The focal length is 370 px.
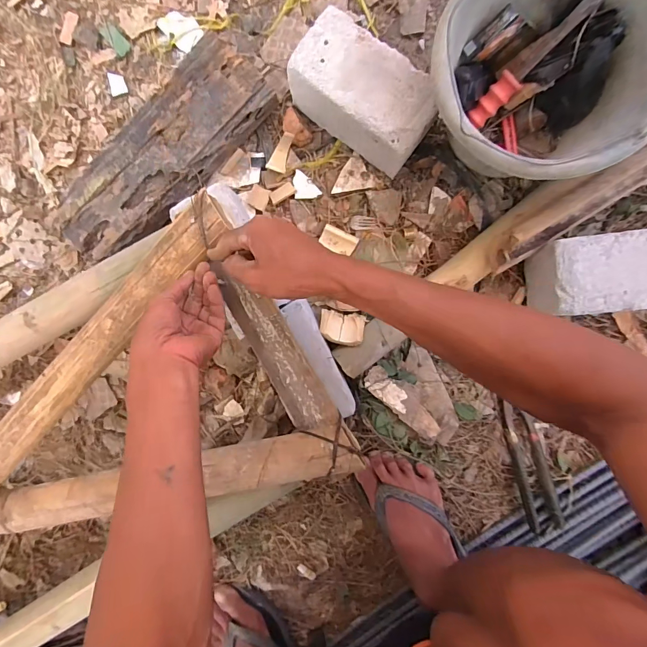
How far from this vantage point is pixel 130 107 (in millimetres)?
591

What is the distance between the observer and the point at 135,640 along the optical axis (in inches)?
9.81

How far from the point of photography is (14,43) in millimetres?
586

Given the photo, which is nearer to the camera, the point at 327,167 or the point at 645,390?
the point at 645,390

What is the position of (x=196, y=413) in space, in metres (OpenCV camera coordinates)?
(-0.121, 0.085, 0.343)

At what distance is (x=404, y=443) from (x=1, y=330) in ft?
1.99

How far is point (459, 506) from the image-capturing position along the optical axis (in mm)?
600

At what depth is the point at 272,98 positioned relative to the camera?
0.54 m

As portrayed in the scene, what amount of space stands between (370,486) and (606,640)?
42.3cm

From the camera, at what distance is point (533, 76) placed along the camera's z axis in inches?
19.30

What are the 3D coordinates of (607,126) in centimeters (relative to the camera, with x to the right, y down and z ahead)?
(34.6, -24.2, 47.1)

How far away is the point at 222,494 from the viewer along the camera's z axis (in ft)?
1.54

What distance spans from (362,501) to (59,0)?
3.135ft

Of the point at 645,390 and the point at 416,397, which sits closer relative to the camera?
the point at 645,390

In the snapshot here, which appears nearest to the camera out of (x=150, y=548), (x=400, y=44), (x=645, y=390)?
(x=645, y=390)

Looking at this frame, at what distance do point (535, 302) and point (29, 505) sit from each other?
29.65 inches

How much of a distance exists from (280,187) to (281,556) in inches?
23.59

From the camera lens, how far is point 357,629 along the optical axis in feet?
1.97

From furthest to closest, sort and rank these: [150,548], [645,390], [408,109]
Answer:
[408,109] > [150,548] > [645,390]

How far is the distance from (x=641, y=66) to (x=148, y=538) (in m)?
0.70

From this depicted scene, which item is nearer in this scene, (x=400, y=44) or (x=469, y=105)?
(x=469, y=105)

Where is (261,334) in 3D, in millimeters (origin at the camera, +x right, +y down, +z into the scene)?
(-81, 14, 472)

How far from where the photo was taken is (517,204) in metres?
0.56
